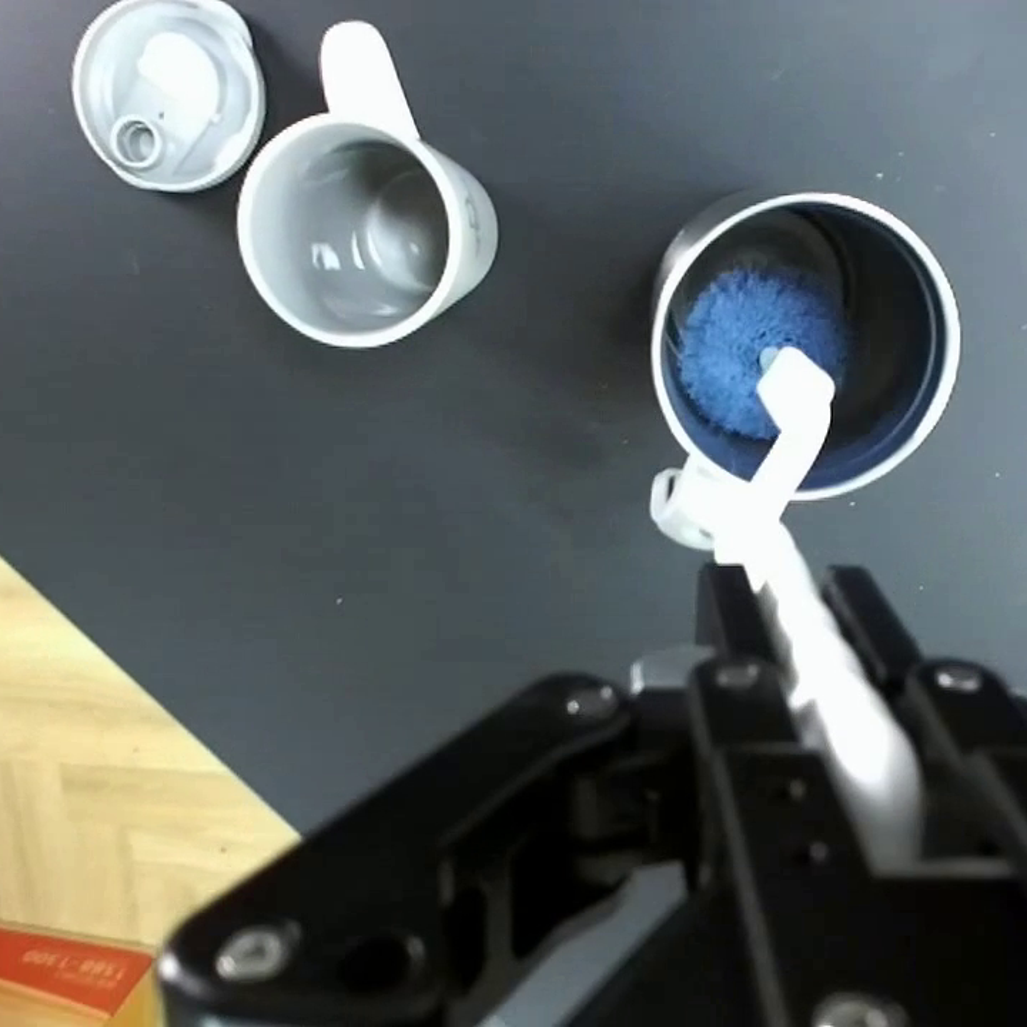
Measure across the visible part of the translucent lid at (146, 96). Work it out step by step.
Real size: about 8.8 cm
Edge pixels: (73, 96), (263, 96)
Size in pixels = 263 - 73 = 190 px
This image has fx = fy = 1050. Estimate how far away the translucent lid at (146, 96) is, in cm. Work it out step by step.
Distance = focal length * real size / size in pixels = 1050 * 8.8 / 190 = 48.6 cm
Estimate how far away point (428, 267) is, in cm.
51.4
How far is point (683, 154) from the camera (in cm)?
49.2
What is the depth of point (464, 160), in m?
0.50
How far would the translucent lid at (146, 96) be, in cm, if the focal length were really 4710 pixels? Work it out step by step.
Distance = focal length * real size / size in pixels = 4710 * 8.8 / 190 = 218.1 cm
